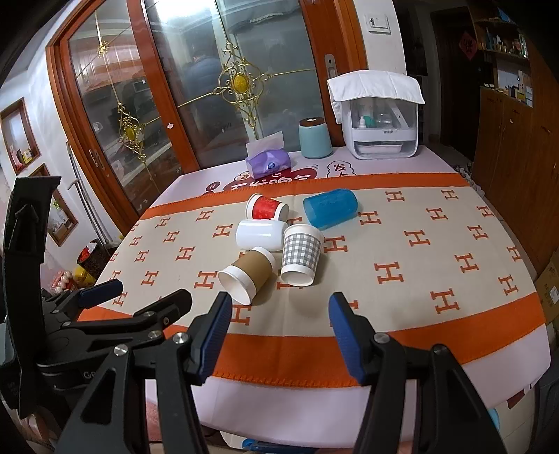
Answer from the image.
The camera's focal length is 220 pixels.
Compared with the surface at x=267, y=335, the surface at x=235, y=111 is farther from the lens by 45.1 centimetres.
